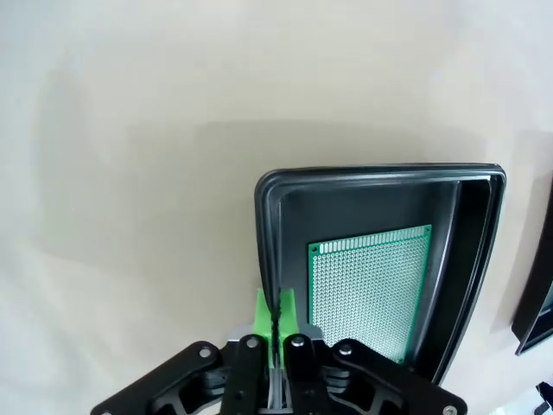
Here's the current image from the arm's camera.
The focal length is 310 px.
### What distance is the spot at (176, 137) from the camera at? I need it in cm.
~14 cm

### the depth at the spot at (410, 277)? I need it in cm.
~18 cm

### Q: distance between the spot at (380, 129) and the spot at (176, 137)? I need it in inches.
~4 in

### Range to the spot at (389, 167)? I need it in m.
~0.12 m

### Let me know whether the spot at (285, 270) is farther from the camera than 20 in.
No

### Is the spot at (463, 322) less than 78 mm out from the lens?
No

